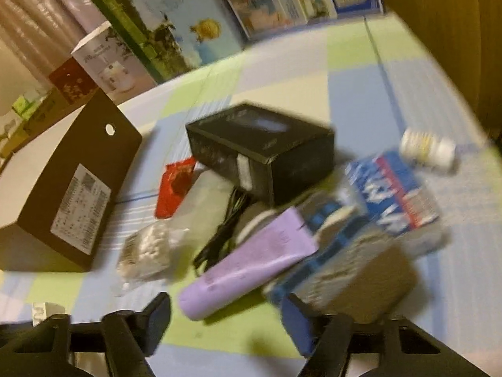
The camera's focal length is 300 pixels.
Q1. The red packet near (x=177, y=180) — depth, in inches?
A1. The red packet near (x=177, y=180) sits about 13.0 inches away.

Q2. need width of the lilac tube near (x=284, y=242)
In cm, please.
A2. It's about 3.2 centimeters across.

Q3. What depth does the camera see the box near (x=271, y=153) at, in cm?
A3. Depth: 21.7 centimeters.

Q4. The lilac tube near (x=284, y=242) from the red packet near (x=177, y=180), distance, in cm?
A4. It's about 17.5 centimeters.

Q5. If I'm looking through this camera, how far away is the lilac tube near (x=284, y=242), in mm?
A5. That's 198 millimeters.

